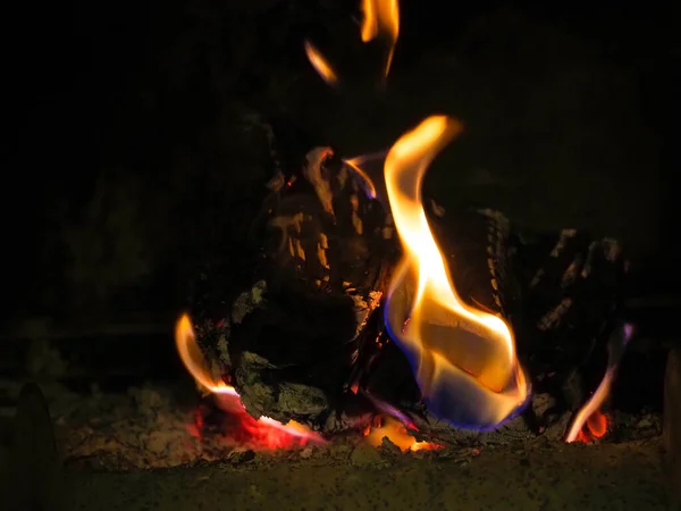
1. How far back from the lens is the flame near (x=436, y=309)? Roughly is fine.
77 centimeters
2. Length of the flame near (x=436, y=309) (longest side)? Roughly is fine.
21 centimeters
